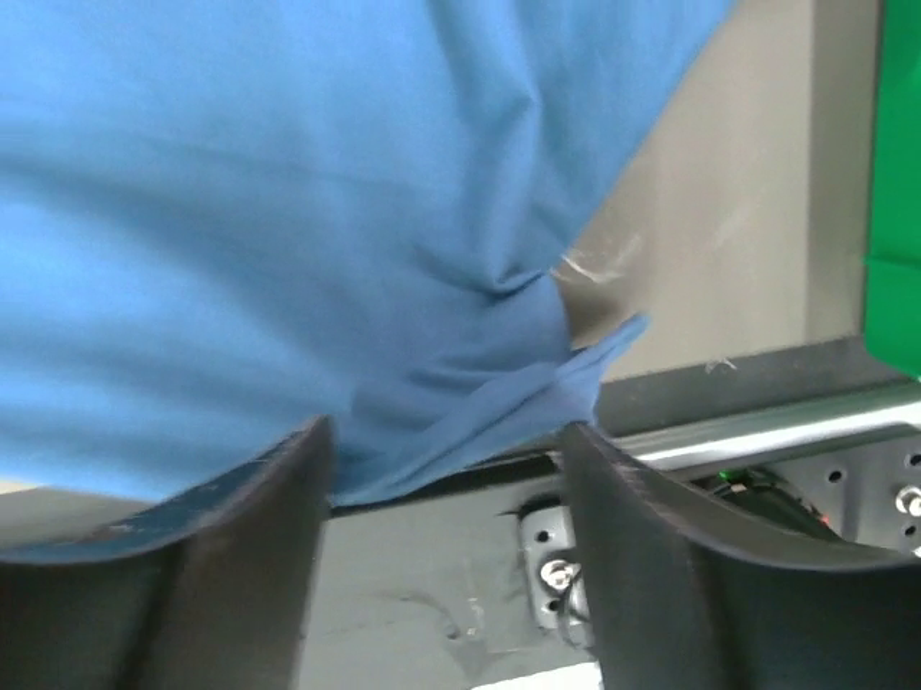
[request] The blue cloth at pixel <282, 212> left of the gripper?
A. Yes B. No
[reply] A
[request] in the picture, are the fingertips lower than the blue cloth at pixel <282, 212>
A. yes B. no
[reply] A
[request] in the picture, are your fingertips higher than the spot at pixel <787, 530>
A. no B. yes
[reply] B
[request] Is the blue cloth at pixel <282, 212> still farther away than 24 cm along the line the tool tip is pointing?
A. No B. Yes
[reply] A
